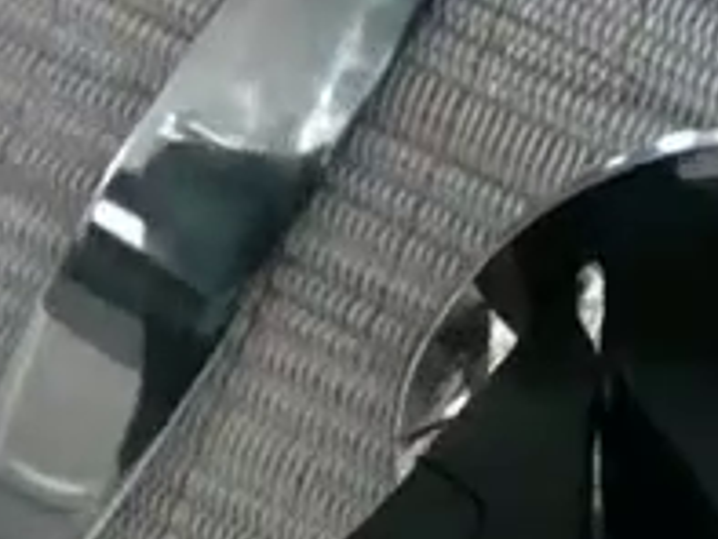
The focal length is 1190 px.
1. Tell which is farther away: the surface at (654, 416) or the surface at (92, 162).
the surface at (92, 162)
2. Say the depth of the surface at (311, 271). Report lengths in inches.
4.9 in
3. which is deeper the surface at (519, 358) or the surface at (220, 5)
the surface at (220, 5)
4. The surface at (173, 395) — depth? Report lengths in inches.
5.1 in
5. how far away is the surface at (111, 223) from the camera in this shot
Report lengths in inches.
5.0 in
